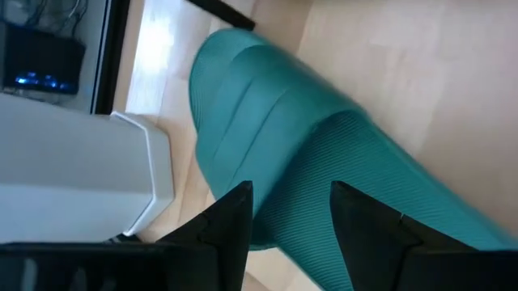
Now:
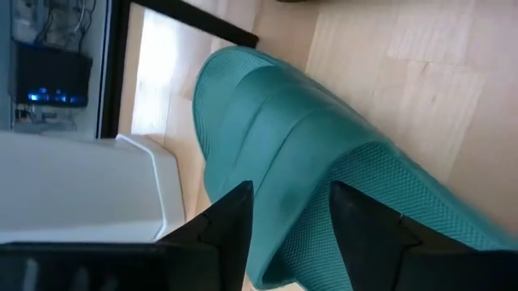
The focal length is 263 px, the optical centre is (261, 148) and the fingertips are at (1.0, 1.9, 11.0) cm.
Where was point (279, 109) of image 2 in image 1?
[270, 82]
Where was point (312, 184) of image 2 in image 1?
[295, 148]
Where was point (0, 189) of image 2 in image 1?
out of view
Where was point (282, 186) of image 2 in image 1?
[266, 153]
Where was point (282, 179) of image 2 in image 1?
[266, 147]
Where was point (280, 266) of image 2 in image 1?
[261, 229]
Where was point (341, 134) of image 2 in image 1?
[319, 103]
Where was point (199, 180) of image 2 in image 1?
[190, 155]
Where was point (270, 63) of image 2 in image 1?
[262, 43]
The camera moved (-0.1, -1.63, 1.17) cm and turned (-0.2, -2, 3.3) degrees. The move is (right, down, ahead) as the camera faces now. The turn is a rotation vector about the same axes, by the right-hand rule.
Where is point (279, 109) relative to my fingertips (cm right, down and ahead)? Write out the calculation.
Match in image 1: (270, 82)
Lens distortion: small
Corrected for the turn = (270, 82) rotated by (0.2, 2, -3.3) degrees = (275, 80)
Disparity in y = 80 - 109 = -29 px
Pixels from centre = 80 - 148 = -68 px
Depth = (focal length * move down - pixels from centre * move ahead) / disparity = (263 * (-1.63) - (-68) * 1.17) / (-29) = (-428.69 - (-79.56)) / (-29) = -349.13 / (-29) = 12.0 cm
Right of the camera = (x - centre x) * depth / focal length = (279 - 261) * 12.0 / 263 = 0.8 cm
Down from the camera = (y - centre y) * depth / focal length = (109 - 148) * 12.0 / 263 = -1.8 cm
Offset = (right, down, depth) - fingertips = (0.8, -1.8, 12.0) - (1.0, 1.9, 11.0) = (-0.2, -3.7, 1.0) cm
Between the fingers? no
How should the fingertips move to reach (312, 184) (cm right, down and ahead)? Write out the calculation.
Match in image 1: (295, 148)
Lens distortion: small
Corrected for the turn = (295, 148) rotated by (0.2, 2, -3.3) degrees = (304, 145)
Disparity in y = 145 - 184 = -39 px
Pixels from centre = 145 - 148 = -3 px
Depth = (focal length * move down - pixels from centre * move ahead) / disparity = (263 * (-1.63) - (-3) * 1.17) / (-39) = (-428.69 - (-3.51)) / (-39) = -425.18 / (-39) = 10.9 cm
Right of the camera = (x - centre x) * depth / focal length = (312 - 261) * 10.9 / 263 = 2.1 cm
Down from the camera = (y - centre y) * depth / focal length = (184 - 148) * 10.9 / 263 = 1.5 cm
Offset = (right, down, depth) - fingertips = (2.1, 1.5, 10.9) - (1.0, 1.9, 11.0) = (1.1, -0.4, -0.1) cm
Between the fingers? yes
